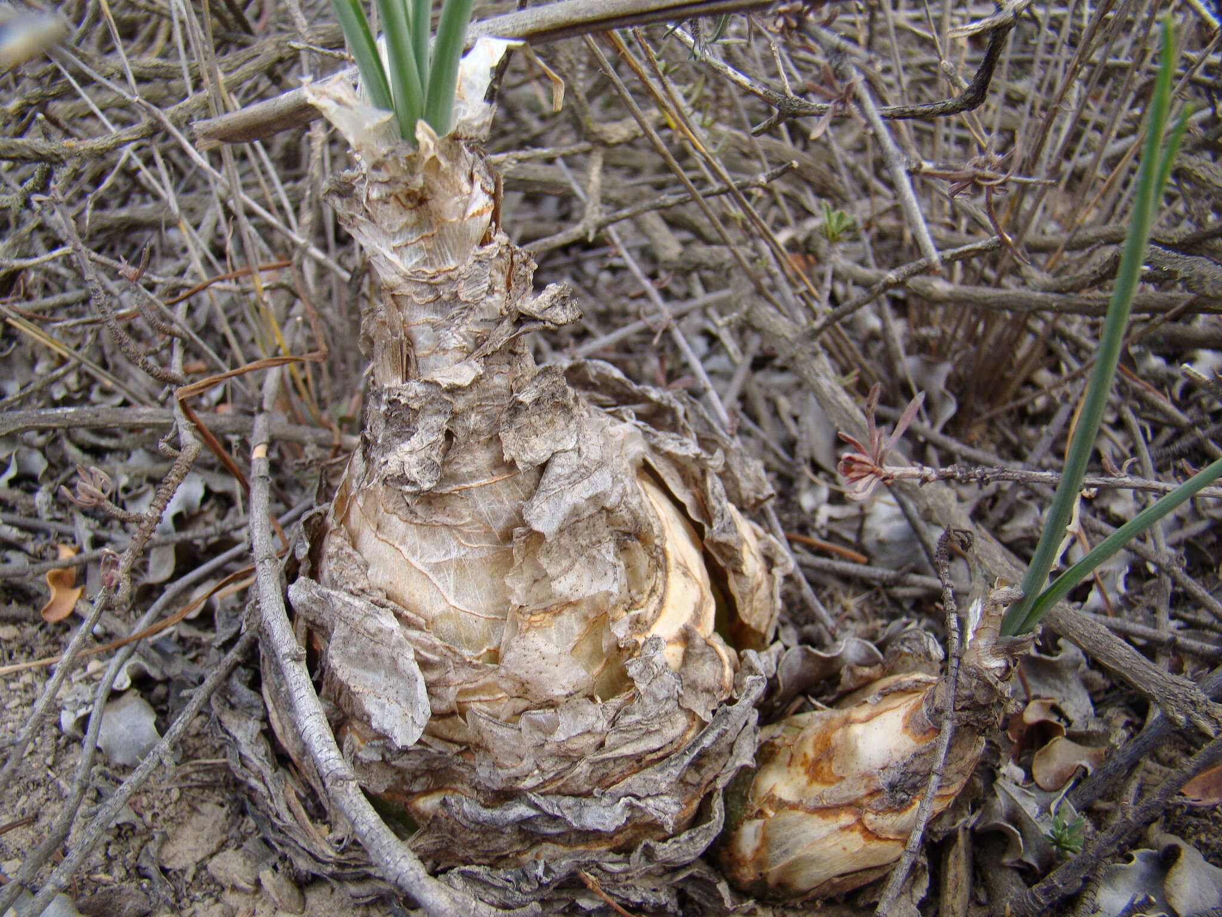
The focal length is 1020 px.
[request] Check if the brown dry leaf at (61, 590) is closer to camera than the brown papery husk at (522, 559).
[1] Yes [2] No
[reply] 2
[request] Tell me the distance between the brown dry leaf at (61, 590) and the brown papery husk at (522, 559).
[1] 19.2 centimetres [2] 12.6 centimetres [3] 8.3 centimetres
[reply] 2
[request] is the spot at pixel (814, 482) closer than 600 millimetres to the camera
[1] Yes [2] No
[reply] 1
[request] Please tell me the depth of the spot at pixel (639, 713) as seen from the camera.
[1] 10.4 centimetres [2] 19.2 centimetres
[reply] 2
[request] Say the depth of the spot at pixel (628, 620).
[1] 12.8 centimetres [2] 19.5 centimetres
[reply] 2
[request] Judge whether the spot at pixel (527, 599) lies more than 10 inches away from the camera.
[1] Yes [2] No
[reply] 2
